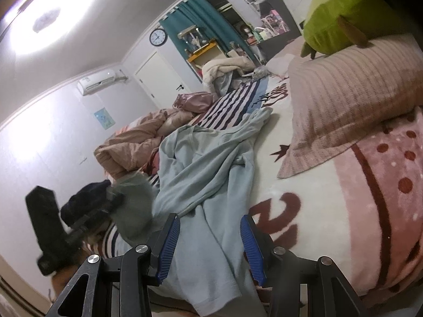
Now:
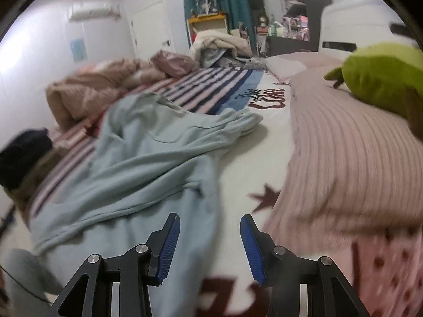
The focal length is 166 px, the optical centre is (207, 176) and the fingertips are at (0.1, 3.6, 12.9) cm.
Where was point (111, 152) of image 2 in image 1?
[173, 168]
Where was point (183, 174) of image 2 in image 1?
[234, 156]
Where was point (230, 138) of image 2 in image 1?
[257, 127]
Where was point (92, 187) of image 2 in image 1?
[172, 191]
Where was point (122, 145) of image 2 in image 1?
[179, 162]
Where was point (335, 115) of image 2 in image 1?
[303, 76]
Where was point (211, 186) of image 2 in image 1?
[246, 157]
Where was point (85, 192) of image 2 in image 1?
[168, 196]
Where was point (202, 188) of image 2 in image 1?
[244, 158]
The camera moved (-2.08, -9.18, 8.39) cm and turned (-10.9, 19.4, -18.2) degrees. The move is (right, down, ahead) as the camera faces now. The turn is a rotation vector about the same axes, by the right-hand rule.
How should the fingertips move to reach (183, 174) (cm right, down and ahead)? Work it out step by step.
In image 1: (234, 156)
Lens distortion: small
With the camera's turn undone = (234, 156) rotated by (10.9, -19.4, 18.2) degrees = (188, 124)
Parallax in y = 124 - 174 = -50 px
Pixels from centre = 124 - 176 = -52 px
Depth = (focal length · move down - pixels from centre · move ahead) / parallax = (166 · (-9.18) - (-52) · 8.39) / (-50) = (-1523.88 - (-436.28)) / (-50) = -1087.6 / (-50) = 21.8 cm
Right of the camera = (x - centre x) · depth / focal length = (183 - 207) · 21.8 / 166 = -3.2 cm
Down from the camera = (y - centre y) · depth / focal length = (174 - 176) · 21.8 / 166 = -0.3 cm
Offset = (right, down, depth) - fingertips = (-3.2, -0.3, 21.8) - (0.1, 3.6, 12.9) = (-3.3, -3.9, 8.9) cm
Between the fingers? no
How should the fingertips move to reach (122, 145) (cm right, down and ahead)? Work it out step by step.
In image 1: (179, 162)
Lens distortion: too large to triangulate
Estimated depth ≈ 26.7 cm
Right of the camera ≈ -15.3 cm
Down from the camera ≈ -5.6 cm
Offset = (right, down, depth) - fingertips = (-15.3, -5.6, 26.7) - (0.1, 3.6, 12.9) = (-15.4, -9.2, 13.8) cm
Between the fingers? no
